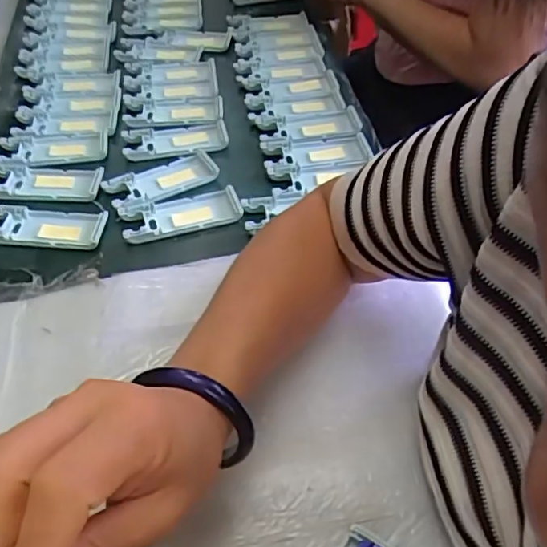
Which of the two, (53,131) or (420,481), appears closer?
(420,481)

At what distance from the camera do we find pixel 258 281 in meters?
0.338

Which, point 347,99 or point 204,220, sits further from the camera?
point 347,99

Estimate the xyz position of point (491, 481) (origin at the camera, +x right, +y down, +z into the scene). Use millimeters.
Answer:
(106, 101, 276)

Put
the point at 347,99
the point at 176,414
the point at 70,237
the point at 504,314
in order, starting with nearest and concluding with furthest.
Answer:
the point at 176,414
the point at 504,314
the point at 70,237
the point at 347,99

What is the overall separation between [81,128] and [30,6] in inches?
11.36

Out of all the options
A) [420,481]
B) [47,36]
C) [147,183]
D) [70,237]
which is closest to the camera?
[420,481]

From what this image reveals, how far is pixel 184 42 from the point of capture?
0.698 meters

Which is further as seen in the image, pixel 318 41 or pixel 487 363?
pixel 318 41

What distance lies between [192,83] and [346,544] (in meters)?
0.506

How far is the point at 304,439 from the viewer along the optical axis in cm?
34.9

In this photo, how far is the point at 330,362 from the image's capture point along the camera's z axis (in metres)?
0.385

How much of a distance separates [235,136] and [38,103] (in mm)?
223

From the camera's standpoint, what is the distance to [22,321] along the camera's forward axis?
40.8 cm

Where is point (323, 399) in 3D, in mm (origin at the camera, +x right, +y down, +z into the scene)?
(32, 82, 365)

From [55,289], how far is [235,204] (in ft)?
0.555

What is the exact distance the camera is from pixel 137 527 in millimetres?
211

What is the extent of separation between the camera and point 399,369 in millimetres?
385

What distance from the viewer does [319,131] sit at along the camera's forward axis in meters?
0.577

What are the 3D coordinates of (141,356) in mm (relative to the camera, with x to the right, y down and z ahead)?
(-92, 58, 390)

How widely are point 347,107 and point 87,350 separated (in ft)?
1.227

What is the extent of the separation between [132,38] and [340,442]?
576 mm

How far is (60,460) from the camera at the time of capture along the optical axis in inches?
7.03
